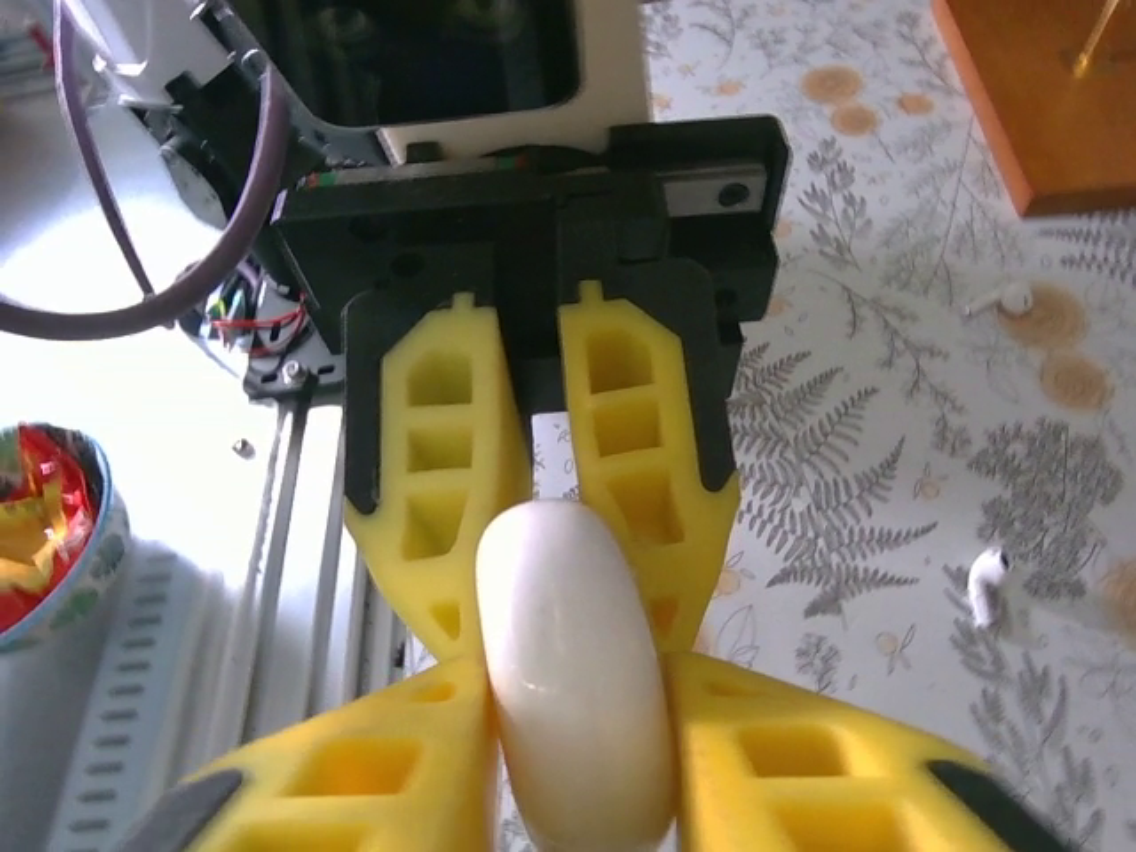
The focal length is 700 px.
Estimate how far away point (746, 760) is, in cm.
6.5
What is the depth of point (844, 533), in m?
0.304
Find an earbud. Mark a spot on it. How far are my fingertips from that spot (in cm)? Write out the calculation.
Where the fingertips would meet: pixel (581, 689), depth: about 9.3 cm
Earbud: pixel (1016, 297), depth: about 34.2 cm
Forward = object depth - fingertip depth = 34.2 - 9.3 = 24.9 cm
Right of the fingertips: about 22.0 cm
Down from the fingertips: about -9.9 cm
Distance = sqrt(forward^2 + right^2 + down^2) = sqrt(24.9^2 + 22.0^2 + (-9.9)^2) = 34.7 cm
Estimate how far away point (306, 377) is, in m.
0.391
